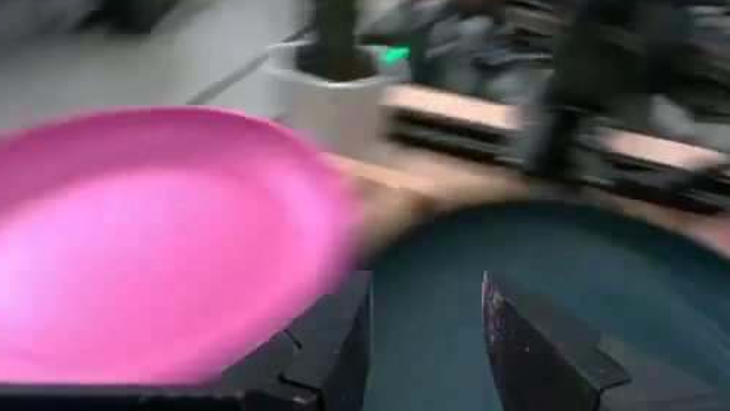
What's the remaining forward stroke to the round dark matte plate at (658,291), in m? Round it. 0.09m
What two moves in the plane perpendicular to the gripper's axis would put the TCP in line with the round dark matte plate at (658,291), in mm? right: 107mm, then down: 50mm
